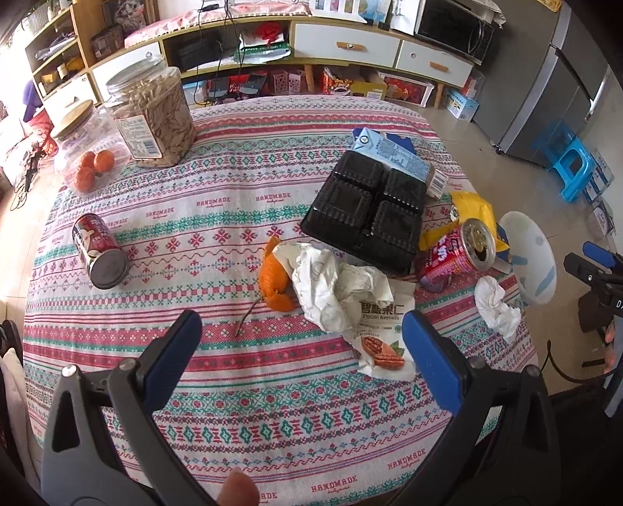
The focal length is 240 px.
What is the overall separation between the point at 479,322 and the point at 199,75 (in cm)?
119.4

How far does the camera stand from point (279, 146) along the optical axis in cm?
31.3

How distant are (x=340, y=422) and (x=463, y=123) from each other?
1.56 metres

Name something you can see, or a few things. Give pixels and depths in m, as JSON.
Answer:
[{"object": "pecan wrapper", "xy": [379, 338], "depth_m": 0.191}, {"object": "yellow bag", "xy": [472, 206], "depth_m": 0.245}, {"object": "tipped red can", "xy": [455, 253], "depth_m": 0.167}, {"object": "patterned tablecloth", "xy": [218, 217], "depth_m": 0.246}, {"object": "blue carton", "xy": [393, 152], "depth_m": 0.238}, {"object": "black plastic tray", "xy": [364, 204], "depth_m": 0.205}]

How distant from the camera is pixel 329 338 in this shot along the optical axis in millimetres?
200

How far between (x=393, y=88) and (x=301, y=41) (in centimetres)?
54.1

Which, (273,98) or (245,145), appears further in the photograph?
(273,98)

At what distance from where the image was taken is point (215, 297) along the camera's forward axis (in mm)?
206

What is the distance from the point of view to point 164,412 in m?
0.15

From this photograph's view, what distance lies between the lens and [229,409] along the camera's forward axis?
0.16m

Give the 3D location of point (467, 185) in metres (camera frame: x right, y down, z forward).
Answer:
(0.276, -0.099, 0.320)

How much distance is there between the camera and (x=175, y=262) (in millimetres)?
220

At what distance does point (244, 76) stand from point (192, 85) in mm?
237

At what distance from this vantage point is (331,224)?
20.2 centimetres

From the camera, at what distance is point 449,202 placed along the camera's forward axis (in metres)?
0.29

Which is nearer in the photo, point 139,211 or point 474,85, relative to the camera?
point 139,211

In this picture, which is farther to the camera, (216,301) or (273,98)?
(273,98)

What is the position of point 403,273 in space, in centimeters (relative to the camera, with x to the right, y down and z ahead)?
(9.4, 2.6, 20.7)
